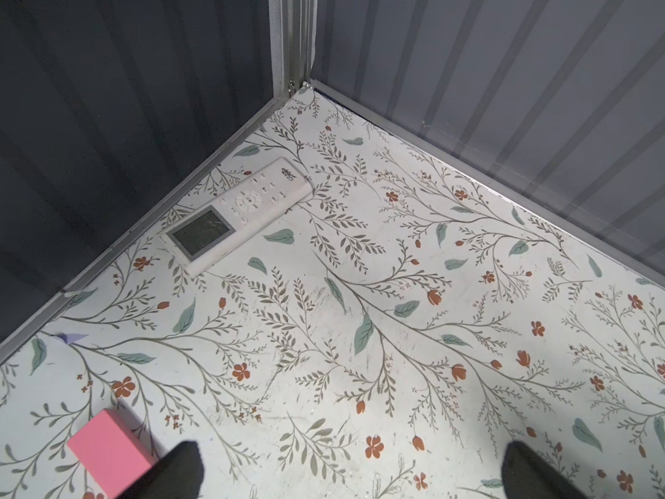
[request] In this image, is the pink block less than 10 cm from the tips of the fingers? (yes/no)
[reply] No.
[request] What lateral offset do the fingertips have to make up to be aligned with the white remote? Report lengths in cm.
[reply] 10.9 cm to the left.
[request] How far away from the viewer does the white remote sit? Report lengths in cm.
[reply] 32.1 cm.
